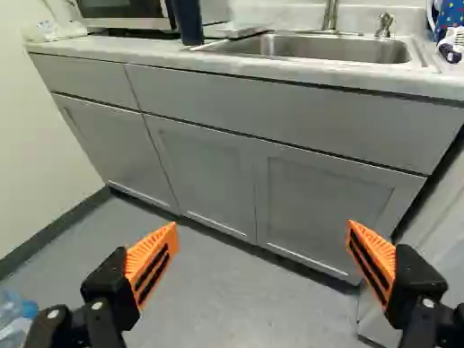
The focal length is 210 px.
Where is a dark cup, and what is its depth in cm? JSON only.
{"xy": [185, 10], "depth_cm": 57.7}
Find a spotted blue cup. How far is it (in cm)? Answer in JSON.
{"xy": [458, 6], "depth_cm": 53.9}
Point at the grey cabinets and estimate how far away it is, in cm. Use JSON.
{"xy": [207, 171], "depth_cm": 72.6}
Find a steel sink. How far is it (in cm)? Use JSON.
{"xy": [324, 48], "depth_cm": 75.8}
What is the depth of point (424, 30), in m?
0.70
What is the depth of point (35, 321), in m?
0.09
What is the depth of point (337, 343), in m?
0.68
